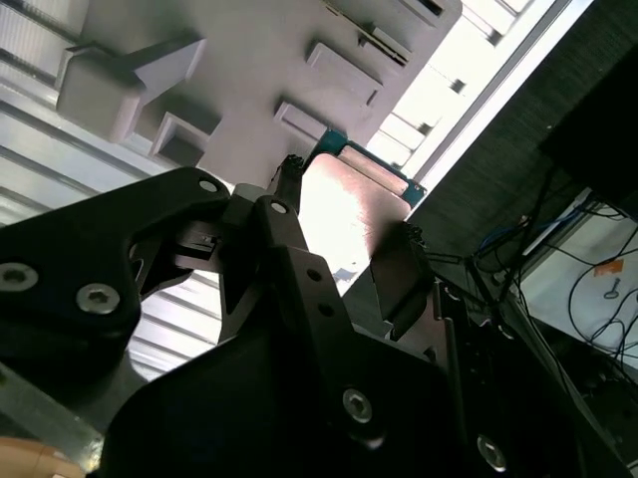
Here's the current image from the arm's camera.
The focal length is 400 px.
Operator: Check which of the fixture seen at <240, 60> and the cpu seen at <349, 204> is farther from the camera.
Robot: fixture
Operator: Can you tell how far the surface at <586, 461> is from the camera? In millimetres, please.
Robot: 77
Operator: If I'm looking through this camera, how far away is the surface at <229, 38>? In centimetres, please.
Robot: 27.7
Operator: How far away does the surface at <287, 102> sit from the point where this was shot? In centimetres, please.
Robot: 29.6
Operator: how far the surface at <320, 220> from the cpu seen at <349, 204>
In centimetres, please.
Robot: 1.2
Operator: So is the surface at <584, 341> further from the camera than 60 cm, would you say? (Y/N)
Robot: Y.
